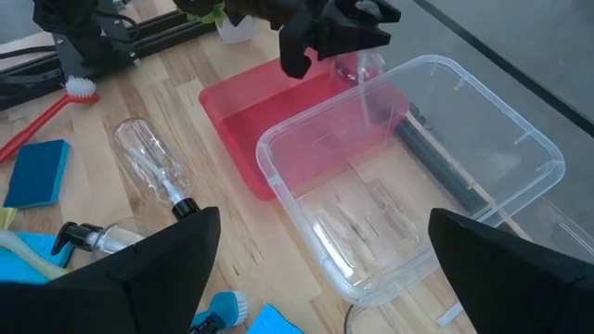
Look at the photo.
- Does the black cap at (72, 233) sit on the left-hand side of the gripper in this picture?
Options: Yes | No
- Yes
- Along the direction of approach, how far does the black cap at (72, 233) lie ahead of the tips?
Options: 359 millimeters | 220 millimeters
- 220 millimeters
